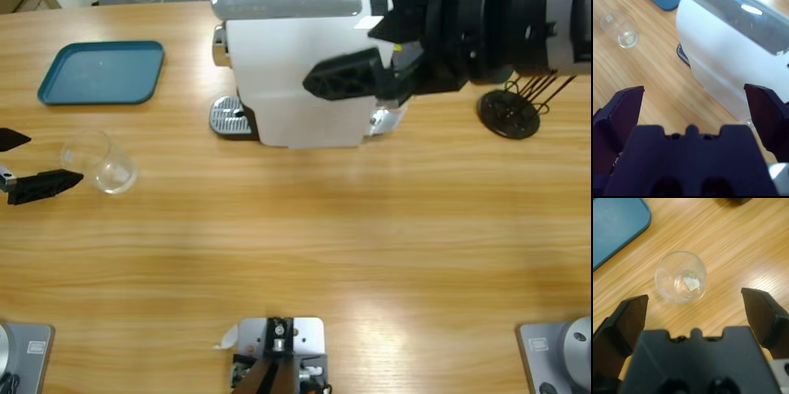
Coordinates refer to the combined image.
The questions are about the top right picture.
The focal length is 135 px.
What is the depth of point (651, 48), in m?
0.422
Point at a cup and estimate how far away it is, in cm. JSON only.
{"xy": [619, 29], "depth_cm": 45.0}
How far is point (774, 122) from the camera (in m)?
0.080
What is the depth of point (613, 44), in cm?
44.2
